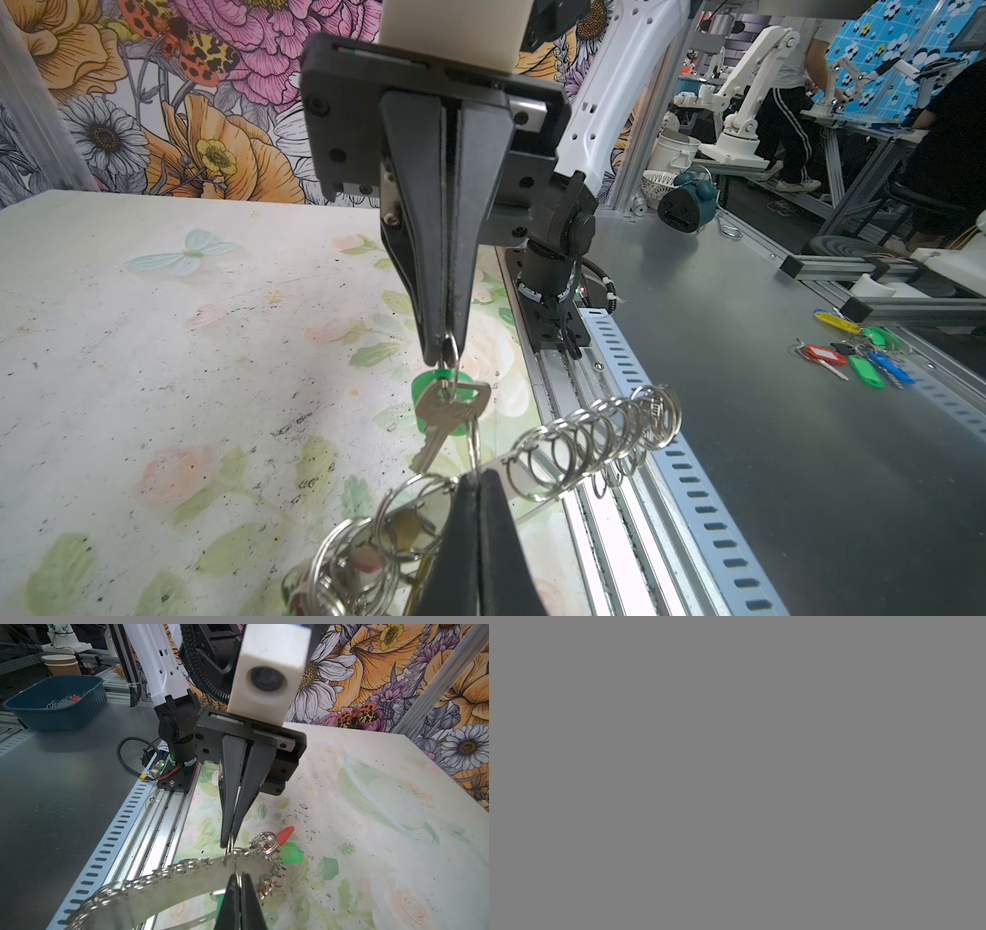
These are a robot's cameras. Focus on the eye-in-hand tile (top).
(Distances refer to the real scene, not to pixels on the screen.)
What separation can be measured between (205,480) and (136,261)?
342 millimetres

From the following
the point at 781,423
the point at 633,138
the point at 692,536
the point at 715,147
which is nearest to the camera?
the point at 692,536

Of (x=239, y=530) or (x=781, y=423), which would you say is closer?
(x=239, y=530)

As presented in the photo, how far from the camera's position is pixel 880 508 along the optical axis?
288mm

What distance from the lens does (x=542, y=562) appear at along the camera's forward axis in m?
0.233

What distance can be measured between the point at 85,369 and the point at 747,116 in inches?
60.78

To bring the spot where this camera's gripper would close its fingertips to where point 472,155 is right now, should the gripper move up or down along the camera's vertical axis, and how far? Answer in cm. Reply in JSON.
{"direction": "up", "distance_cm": 9.4}

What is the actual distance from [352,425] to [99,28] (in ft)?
2.267

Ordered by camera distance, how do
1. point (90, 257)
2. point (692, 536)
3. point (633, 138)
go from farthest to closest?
point (633, 138), point (90, 257), point (692, 536)

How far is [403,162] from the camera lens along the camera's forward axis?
4.19 inches

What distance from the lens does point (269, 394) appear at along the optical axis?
30.8cm

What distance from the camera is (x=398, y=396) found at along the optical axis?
12.65 inches

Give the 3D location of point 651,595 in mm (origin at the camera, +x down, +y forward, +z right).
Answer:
(186, 231, 115)

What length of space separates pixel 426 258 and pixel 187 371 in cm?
34.0

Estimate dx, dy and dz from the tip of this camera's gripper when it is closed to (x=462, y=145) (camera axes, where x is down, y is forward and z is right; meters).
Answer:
(-0.096, 0.018, -0.005)

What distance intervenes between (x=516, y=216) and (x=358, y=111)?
0.078 m

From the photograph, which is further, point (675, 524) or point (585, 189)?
point (585, 189)

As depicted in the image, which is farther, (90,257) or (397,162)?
(90,257)

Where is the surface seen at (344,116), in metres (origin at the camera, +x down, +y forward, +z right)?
(-0.058, 0.120, -0.047)

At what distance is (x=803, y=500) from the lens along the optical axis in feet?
0.938

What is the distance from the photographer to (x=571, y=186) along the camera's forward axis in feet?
1.175

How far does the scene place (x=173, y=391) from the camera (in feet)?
0.986

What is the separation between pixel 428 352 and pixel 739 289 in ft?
1.986

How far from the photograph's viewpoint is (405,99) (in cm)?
11.1

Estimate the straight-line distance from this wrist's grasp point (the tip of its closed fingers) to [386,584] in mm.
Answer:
45

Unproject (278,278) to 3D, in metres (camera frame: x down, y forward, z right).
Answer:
(-0.021, 0.438, -0.254)

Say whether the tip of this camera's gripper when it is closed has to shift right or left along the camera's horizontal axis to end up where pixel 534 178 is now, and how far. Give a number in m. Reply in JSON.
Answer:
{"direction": "right", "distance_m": 0.025}
